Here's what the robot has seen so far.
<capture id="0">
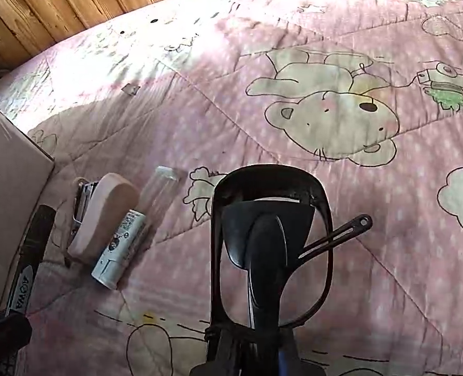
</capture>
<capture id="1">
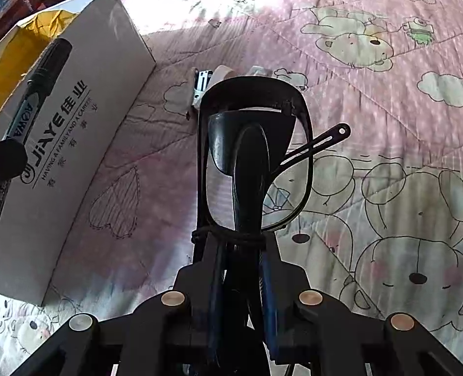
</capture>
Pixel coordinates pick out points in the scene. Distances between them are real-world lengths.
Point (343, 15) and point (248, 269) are 328 mm apart.
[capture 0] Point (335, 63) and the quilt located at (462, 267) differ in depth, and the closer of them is the quilt located at (462, 267).
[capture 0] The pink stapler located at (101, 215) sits 177 mm from the camera.
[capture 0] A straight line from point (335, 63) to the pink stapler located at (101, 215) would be 190 mm long.
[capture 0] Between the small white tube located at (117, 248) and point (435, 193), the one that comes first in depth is point (435, 193).
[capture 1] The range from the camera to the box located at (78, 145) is 250 mm.
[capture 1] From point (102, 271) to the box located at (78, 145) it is 116 mm.
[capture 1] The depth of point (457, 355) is 132 mm.
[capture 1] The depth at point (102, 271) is 227 mm.
